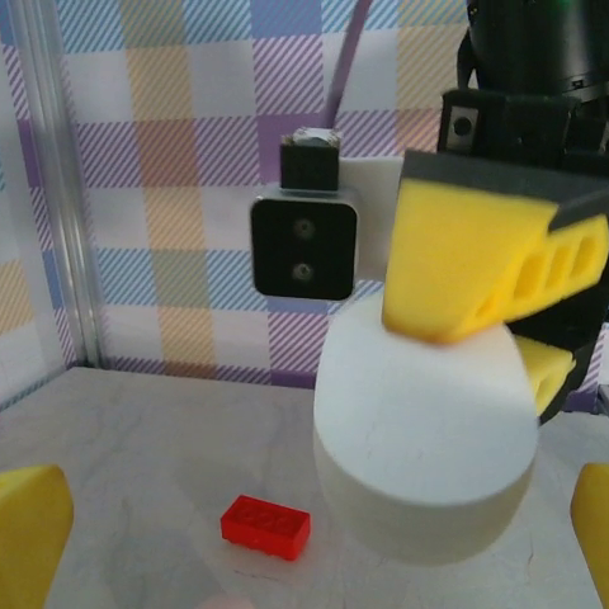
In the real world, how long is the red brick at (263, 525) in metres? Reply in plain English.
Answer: close to 0.068 m
